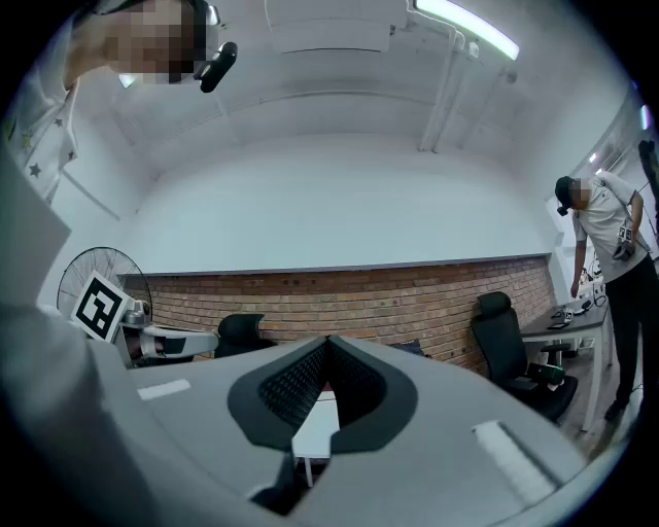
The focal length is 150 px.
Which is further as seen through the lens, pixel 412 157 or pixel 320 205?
pixel 412 157

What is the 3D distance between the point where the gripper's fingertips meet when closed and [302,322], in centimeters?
90.5

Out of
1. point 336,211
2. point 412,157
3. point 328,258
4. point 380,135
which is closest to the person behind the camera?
point 328,258

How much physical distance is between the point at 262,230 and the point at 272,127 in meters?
1.22

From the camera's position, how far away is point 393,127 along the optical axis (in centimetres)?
139.9

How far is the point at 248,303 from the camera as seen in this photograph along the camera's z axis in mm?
983

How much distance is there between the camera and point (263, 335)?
2.966 ft

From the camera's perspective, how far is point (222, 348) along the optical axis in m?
0.76

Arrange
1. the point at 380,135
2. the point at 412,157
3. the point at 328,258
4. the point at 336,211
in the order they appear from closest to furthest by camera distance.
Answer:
the point at 328,258, the point at 336,211, the point at 412,157, the point at 380,135

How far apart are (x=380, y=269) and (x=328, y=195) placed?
2.160ft

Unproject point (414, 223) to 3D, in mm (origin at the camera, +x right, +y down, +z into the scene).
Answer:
(612, -268, 1012)

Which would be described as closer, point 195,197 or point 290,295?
point 290,295

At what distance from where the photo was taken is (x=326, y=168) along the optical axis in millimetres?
1220

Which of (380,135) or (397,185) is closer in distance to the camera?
(397,185)

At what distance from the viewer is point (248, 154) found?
1.32 m

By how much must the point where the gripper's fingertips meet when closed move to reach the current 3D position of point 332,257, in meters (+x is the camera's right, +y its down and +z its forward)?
(0.027, -0.074, 0.825)

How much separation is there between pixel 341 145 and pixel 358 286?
1396 mm

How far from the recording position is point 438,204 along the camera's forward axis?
108.1 centimetres

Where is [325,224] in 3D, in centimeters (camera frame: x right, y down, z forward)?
(-1.9, -24.2, 101.3)

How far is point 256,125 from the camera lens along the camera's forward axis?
47.79 inches

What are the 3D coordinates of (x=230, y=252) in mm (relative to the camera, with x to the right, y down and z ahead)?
(-667, -58, 949)

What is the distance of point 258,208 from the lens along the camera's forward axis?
3.497 feet

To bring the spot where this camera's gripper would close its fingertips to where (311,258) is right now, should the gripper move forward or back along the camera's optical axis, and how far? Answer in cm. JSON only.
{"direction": "forward", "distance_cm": 82.3}

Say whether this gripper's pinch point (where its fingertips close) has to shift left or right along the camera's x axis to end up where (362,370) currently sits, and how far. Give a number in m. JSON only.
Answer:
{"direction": "right", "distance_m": 0.025}

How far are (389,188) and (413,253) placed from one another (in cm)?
57.5

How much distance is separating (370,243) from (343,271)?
0.26 metres

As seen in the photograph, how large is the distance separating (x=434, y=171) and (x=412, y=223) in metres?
0.81
